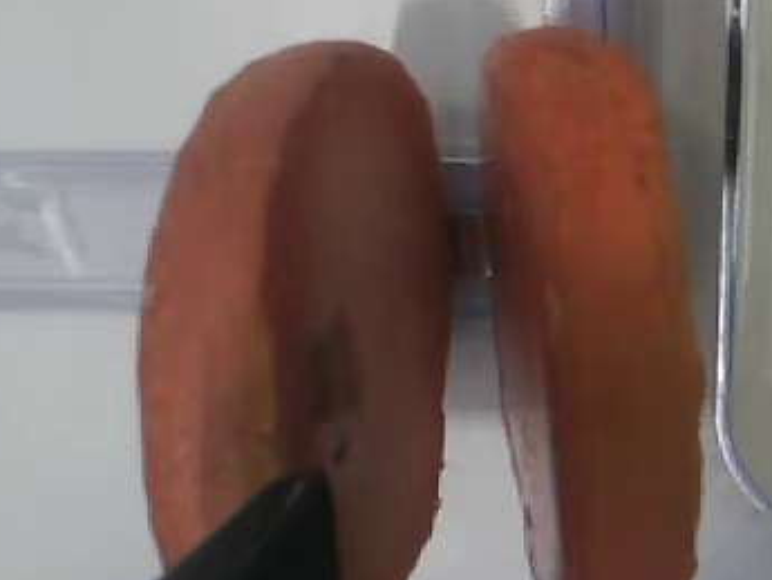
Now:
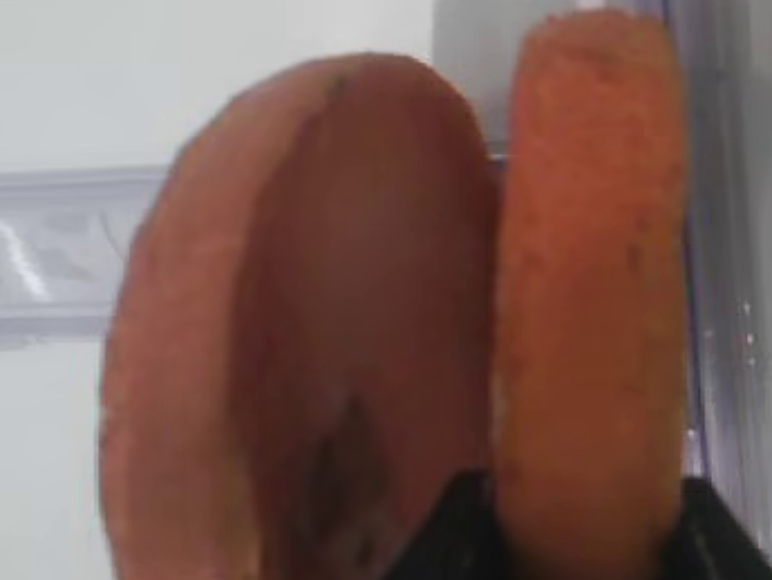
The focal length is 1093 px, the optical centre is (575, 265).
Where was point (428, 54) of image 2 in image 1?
hidden
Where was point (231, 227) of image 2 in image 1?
[265, 152]
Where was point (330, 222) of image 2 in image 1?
[333, 166]
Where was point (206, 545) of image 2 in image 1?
[231, 404]
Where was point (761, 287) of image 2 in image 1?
hidden
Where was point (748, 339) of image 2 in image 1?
hidden
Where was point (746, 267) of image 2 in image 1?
hidden
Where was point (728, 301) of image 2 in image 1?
hidden
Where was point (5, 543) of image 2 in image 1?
out of view
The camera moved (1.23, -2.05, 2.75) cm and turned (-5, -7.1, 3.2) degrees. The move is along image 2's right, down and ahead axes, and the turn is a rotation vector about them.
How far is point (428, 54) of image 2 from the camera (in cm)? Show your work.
In image 1: hidden, so can't triangulate
Depth by eye ≈ 18.7 cm
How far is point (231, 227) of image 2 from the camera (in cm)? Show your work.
In image 1: (265, 152)
Lens distortion: small
With the camera's turn undone = (265, 152) rotated by (5, 7.1, -3.2) degrees = (396, 72)
Shift in x = 396 - 231 = 165 px
Pixels from centre = 396 - 575 = -179 px
Depth = (focal length · move right - pixels from centre · move ahead) / shift = (1093 · 1.23 - (-179) · 2.75) / 165 = (1344.39 - (-492.25)) / 165 = 1836.64 / 165 = 11.1 cm
